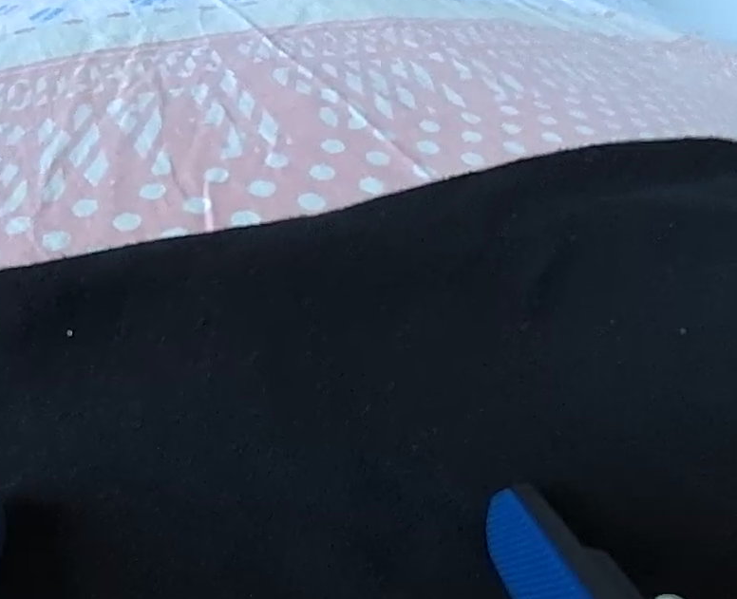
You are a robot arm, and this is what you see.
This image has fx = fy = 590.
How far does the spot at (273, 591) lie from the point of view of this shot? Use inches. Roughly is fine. 4 in
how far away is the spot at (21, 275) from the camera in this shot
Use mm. 127 mm
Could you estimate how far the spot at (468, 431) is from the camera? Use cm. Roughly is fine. 13 cm
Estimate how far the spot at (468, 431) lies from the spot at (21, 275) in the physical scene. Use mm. 115 mm
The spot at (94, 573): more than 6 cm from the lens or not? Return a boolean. True
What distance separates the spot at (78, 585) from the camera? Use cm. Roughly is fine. 8 cm
